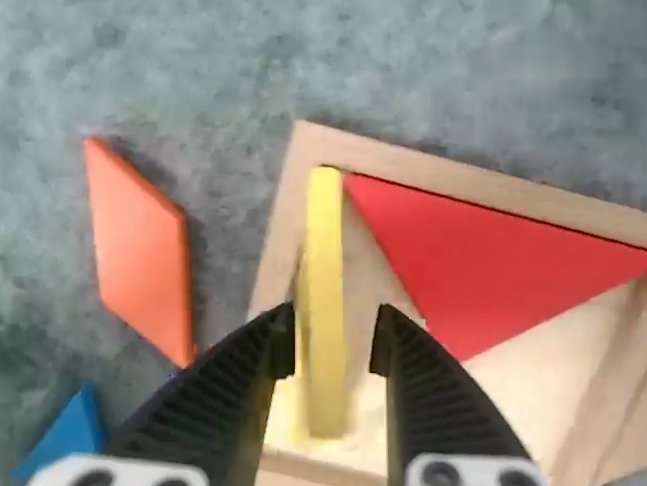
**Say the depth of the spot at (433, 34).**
Roughly 12.9cm

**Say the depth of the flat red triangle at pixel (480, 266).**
Roughly 13.2cm

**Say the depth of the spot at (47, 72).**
Roughly 14.0cm

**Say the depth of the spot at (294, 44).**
Roughly 13.3cm

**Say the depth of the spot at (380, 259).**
Roughly 14.1cm

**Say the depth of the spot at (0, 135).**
Roughly 14.6cm

